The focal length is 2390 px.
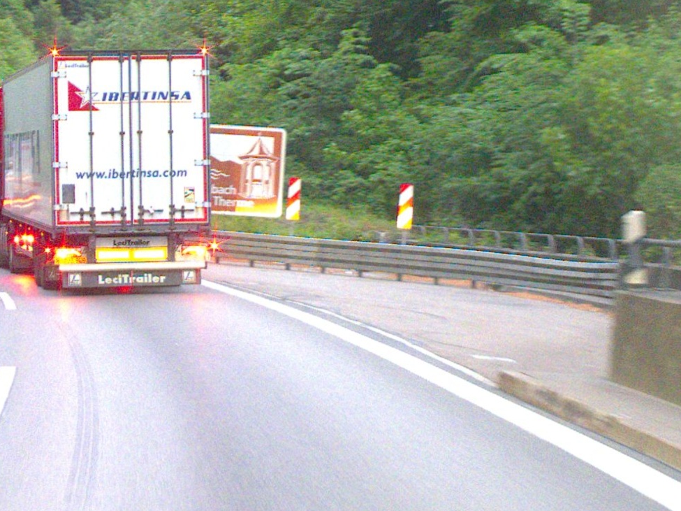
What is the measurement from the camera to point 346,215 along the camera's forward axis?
69615mm

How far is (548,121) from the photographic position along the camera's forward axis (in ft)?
194

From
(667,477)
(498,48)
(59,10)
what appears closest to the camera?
(667,477)

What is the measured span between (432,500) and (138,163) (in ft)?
83.4

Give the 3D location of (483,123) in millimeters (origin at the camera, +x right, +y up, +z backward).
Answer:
(3832, 3513, -64158)

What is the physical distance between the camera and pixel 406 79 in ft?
247

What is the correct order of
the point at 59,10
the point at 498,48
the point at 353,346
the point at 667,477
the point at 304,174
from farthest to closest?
the point at 498,48
the point at 304,174
the point at 59,10
the point at 353,346
the point at 667,477

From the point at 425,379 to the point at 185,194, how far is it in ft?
56.8

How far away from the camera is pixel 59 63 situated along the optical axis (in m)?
40.6

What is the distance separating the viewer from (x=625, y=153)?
55.2 meters

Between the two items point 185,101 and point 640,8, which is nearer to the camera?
point 185,101

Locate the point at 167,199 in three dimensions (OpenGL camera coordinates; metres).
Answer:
(-2.72, 0.87, -37.44)

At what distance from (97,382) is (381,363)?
10.1 ft

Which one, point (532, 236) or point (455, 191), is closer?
point (532, 236)

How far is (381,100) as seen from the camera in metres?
75.1

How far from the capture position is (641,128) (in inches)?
2162

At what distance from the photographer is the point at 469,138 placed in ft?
221

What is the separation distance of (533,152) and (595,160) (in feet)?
18.3

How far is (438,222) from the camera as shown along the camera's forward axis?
206ft

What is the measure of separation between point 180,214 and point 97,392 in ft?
60.8

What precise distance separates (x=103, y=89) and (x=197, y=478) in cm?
2425

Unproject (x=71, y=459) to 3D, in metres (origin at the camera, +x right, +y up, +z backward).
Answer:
(-1.61, -1.21, -14.29)

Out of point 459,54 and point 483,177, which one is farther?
point 459,54
